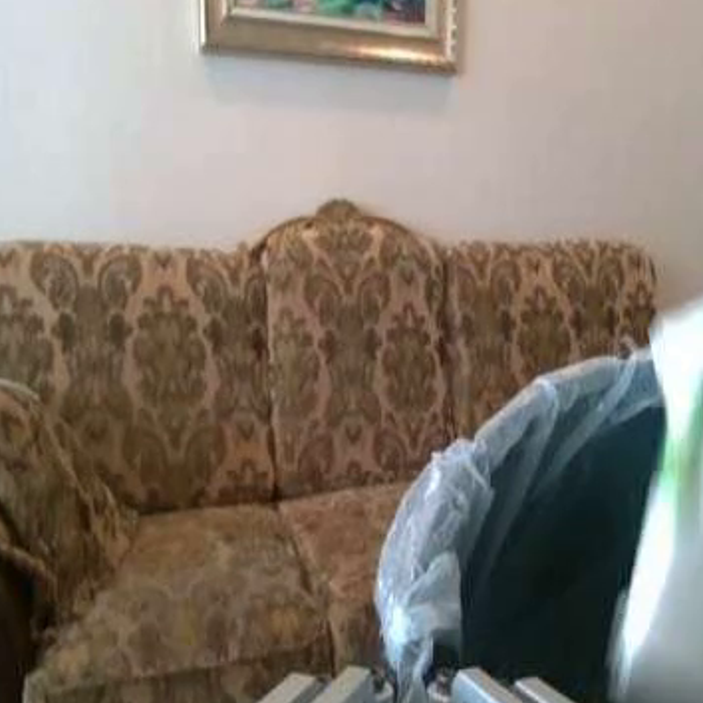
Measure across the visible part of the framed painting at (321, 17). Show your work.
Real size ≈ 79.1 cm
Opposite edges: (201, 17), (455, 17)
Size in pixels = 455 - 201 = 254 px
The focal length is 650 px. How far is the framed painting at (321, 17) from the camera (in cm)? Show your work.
Depth = focal length × real size / size in pixels = 650 × 79.1 / 254 = 202.4 cm
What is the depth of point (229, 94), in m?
1.909
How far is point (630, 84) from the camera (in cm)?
230.9
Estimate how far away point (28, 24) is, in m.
1.730
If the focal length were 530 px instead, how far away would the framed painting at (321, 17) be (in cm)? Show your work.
Depth = focal length × real size / size in pixels = 530 × 79.1 / 254 = 165.1 cm
